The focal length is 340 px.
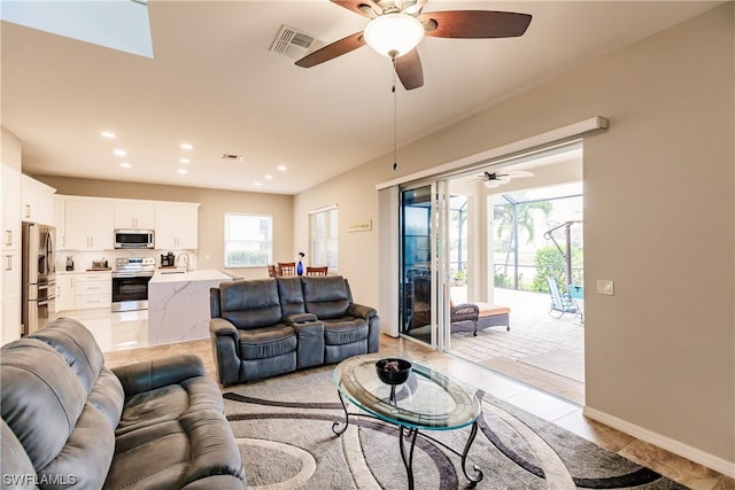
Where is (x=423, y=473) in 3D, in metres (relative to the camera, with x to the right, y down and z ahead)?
(0.33, 1.34, 1.99)

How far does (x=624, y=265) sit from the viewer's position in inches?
98.7

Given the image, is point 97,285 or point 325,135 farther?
point 97,285

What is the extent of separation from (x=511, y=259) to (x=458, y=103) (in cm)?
677

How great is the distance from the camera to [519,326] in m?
5.71

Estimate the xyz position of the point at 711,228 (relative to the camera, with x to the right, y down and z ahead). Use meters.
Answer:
(2.12, -0.10, 2.09)

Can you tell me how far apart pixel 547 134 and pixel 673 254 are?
131 cm

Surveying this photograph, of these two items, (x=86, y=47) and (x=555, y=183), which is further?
(x=555, y=183)

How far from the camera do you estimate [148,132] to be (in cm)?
432

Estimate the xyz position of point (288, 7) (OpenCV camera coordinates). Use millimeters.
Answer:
(-490, -1482, 2113)

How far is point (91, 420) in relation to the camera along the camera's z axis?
4.65ft

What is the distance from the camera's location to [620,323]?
2.53 meters

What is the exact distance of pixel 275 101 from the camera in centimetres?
345

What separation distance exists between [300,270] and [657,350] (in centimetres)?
477

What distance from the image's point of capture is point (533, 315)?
21.9 ft

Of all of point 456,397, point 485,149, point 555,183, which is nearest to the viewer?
point 456,397

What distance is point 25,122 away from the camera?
12.9 feet

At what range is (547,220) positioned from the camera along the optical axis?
8367 millimetres

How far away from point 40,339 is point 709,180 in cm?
377

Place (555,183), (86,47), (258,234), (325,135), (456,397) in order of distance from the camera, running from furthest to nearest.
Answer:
1. (258,234)
2. (555,183)
3. (325,135)
4. (86,47)
5. (456,397)

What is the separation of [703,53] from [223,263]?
8749 mm

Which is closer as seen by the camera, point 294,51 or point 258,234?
point 294,51

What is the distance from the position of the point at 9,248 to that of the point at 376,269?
15.4 ft
